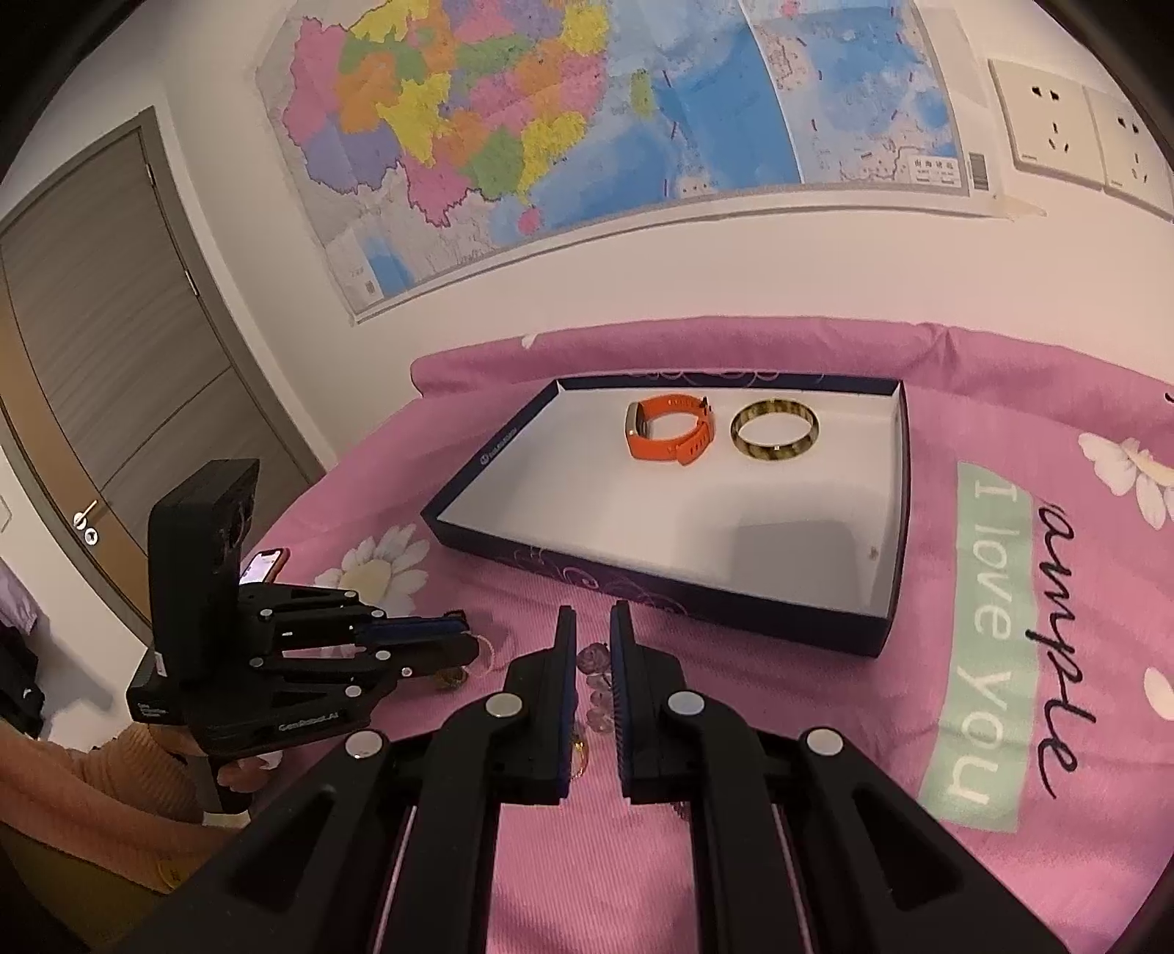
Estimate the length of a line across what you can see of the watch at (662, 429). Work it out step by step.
True size ≈ 6.0 cm
Edges: (626, 429), (713, 429)
Size in the image = 713 - 626 = 87 px
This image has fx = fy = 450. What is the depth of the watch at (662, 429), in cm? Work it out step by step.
Depth = focal length * true size / size in the image = 450 * 6.0 / 87 = 31.0 cm
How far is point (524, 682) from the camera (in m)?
0.09
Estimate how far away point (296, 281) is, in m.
0.74
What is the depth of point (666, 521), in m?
0.26
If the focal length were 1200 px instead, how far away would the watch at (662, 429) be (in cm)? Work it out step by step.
Depth = focal length * true size / size in the image = 1200 * 6.0 / 87 = 82.8 cm
